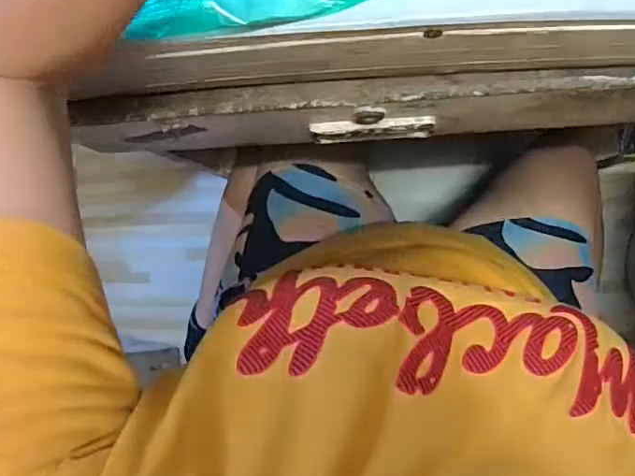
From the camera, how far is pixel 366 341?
0.829 ft

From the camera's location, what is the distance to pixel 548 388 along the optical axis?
0.25 metres

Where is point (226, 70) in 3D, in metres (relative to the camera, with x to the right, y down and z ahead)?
(-0.053, -0.094, 0.316)

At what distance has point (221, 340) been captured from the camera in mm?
259

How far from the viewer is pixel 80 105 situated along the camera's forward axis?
1.213 feet

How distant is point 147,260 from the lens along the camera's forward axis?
1083 mm

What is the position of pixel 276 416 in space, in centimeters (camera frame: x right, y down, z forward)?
(-1.7, 7.0, 21.8)

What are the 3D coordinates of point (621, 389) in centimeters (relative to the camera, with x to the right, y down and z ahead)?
(14.8, 8.3, 25.3)

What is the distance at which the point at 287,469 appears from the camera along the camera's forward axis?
19.3 cm

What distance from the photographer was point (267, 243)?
0.60m

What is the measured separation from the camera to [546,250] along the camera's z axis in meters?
0.57

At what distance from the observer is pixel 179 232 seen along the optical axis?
3.506 ft
